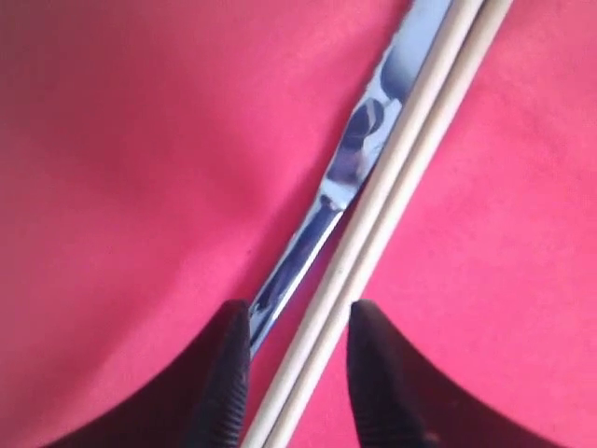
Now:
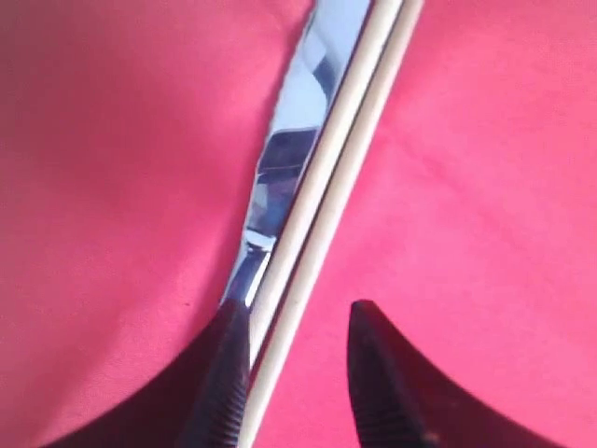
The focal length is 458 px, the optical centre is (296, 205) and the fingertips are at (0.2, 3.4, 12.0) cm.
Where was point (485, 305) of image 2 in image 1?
[569, 278]
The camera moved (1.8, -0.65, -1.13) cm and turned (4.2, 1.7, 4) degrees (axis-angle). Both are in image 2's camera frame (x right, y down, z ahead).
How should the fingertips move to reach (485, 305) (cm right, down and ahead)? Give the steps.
Same point in image 1: (569, 278)
Lens distortion: small
Corrected for the turn = (569, 278) rotated by (-4.2, -1.7, -4) degrees = (560, 292)
Parallax in x = 560 − 485 = 75 px
Pixels from centre = 560 − 296 = 264 px
Depth = (focal length × move right − pixels from centre × move ahead) / parallax = (458 × 1.8 − 264 × (-1.13)) / 75 = (824.4 − (-298.32)) / 75 = 1122.72 / 75 = 15.0 cm
Right of the camera = (x − centre x) × depth / focal length = (485 − 296) × 15.0 / 458 = 6.2 cm
Down from the camera = (y − centre y) × depth / focal length = (305 − 205) × 15.0 / 458 = 3.3 cm
From the fingertips = (right, down, depth) − fingertips = (6.2, 3.3, 15.0) − (0.2, 3.4, 12.0) = (6.0, -0.1, 3.0) cm
Is that point where the fingertips would close? no
